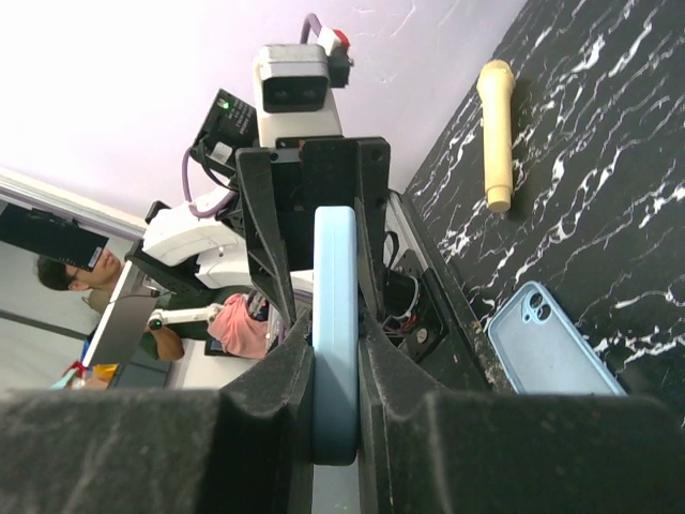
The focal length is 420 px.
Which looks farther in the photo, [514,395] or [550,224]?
[550,224]

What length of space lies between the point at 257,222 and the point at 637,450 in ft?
0.816

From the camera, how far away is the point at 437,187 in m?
0.676

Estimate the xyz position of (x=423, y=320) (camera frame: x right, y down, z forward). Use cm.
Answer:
(10.9, 8.0, 56.9)

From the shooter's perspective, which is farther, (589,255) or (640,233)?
(589,255)

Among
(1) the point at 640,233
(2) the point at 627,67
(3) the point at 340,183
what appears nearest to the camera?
(3) the point at 340,183

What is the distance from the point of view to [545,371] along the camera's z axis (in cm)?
36.2

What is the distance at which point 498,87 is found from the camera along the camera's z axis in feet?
1.802

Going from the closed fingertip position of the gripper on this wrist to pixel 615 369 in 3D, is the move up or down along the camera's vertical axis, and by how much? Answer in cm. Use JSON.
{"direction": "down", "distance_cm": 6.2}

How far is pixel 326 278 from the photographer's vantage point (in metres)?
0.113

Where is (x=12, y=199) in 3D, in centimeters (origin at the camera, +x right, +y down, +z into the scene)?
(-60.2, -11.2, 75.4)

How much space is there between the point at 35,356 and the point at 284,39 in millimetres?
2986

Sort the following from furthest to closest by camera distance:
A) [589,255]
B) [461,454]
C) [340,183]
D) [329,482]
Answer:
1. [329,482]
2. [589,255]
3. [340,183]
4. [461,454]

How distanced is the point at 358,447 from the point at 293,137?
235 mm

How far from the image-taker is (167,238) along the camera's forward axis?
52.0 cm

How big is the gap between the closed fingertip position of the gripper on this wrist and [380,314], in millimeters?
122

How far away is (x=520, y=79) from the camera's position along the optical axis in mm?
573

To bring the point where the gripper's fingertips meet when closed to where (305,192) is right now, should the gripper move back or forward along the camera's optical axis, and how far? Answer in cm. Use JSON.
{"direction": "forward", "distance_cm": 14.4}

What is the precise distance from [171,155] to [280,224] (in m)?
0.578

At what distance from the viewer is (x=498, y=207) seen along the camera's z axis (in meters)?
0.489

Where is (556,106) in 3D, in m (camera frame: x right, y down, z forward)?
(0.248, -0.180, 0.484)

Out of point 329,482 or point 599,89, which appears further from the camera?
point 329,482

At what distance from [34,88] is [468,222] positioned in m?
0.730

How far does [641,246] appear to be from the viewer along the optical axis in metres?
0.328

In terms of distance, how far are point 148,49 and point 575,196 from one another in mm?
665

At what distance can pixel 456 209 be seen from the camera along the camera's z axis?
600 mm

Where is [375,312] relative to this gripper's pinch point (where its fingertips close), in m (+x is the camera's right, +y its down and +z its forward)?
(0.022, 0.013, 0.119)
